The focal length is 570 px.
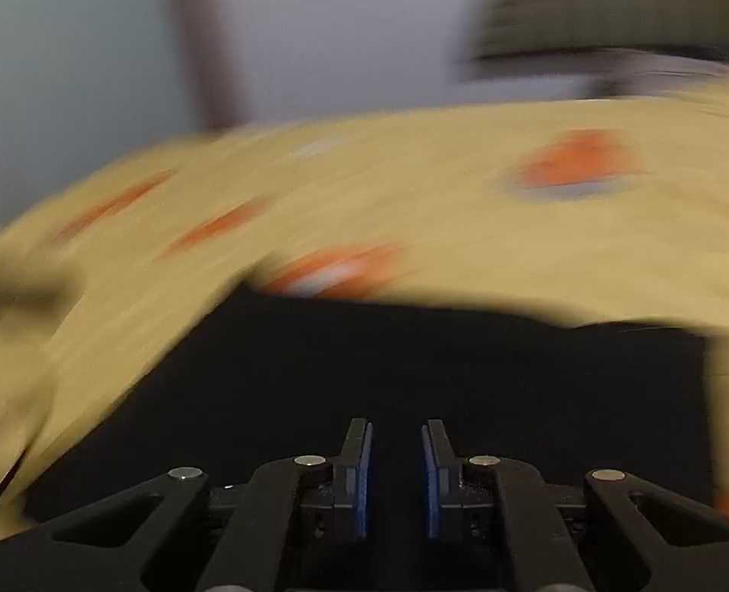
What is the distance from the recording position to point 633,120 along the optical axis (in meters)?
0.599

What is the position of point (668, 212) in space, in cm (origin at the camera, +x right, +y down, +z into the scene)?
(22.7, -6.3, 37.8)

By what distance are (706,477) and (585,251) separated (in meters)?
0.213

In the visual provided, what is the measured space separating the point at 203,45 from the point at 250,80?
188mm

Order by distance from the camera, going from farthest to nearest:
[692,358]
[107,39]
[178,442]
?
1. [107,39]
2. [178,442]
3. [692,358]

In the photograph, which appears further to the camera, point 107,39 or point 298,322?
point 107,39

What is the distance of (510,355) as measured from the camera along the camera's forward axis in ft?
0.773

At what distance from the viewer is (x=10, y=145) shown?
1007 mm

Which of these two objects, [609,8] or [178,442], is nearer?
[178,442]

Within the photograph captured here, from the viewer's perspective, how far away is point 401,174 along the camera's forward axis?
1.851 ft

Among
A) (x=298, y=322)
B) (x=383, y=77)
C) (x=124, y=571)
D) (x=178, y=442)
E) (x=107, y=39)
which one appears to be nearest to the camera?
(x=124, y=571)

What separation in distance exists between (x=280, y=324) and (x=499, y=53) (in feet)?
4.007

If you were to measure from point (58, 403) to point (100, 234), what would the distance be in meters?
0.345

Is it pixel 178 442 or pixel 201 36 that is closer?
pixel 178 442

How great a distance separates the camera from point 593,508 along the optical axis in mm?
81

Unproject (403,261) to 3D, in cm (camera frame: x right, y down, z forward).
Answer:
(2.7, -2.4, 39.7)

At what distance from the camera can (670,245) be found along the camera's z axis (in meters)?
0.338

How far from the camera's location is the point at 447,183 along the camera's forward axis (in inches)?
20.45

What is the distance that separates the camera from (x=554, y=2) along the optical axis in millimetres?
1180

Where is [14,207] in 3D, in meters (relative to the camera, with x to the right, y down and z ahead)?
(-0.743, -0.188, 1.028)

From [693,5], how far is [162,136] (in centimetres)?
144.1

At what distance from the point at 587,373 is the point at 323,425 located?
11.1 cm

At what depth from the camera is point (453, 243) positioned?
40.5 centimetres
